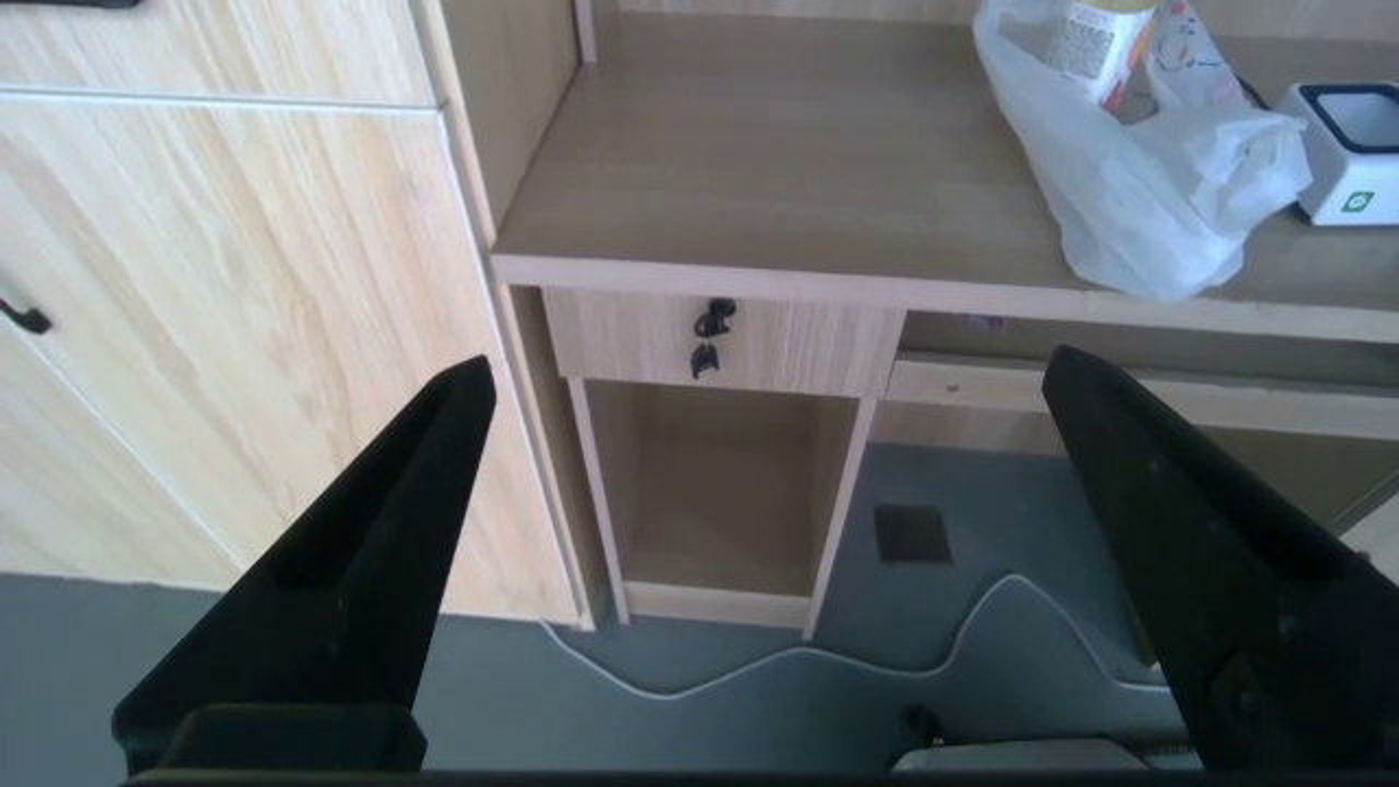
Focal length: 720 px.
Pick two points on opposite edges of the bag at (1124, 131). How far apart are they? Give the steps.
Physical size ≈ 15.7 cm
Edge pixels: (1035, 171), (1235, 83)
Size in the image = √((1235 - 1035)² + (171 - 83)²) = 219 px
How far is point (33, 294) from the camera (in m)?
0.548
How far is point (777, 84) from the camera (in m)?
0.653
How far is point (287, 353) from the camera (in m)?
0.576
